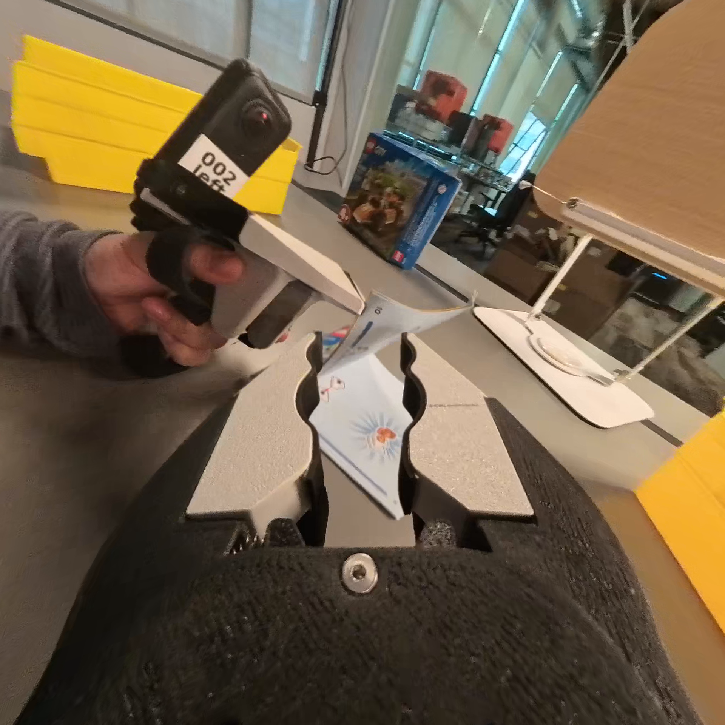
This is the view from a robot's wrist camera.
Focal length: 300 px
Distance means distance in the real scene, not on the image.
Prompt: If I drew a straight line from point x=468, y=496 to point x=98, y=109, how long would it be? Tell me briefly.
Response: As the crow flies, point x=468, y=496 to point x=98, y=109 is 47.3 cm.

Prompt: Need to know how much deeper point x=98, y=109 is than point x=15, y=498. Use a full sentence.
Response: The difference in camera distance, point x=98, y=109 minus point x=15, y=498, is 17.9 cm.

Prompt: Quick one: point x=565, y=139 or point x=222, y=698, which is farther out from the camera? Use a full sentence.
Response: Of point x=222, y=698 and point x=565, y=139, the one farther from the camera is point x=565, y=139.

Prompt: Need to know the nearer one: point x=468, y=496 or point x=211, y=696. Use a full sentence.
Response: Of point x=468, y=496 and point x=211, y=696, the camera is closer to point x=211, y=696.

Prompt: Guess how far point x=70, y=601 is from the lens. Tell me briefly.
Response: Point x=70, y=601 appears at a camera distance of 11.2 cm.

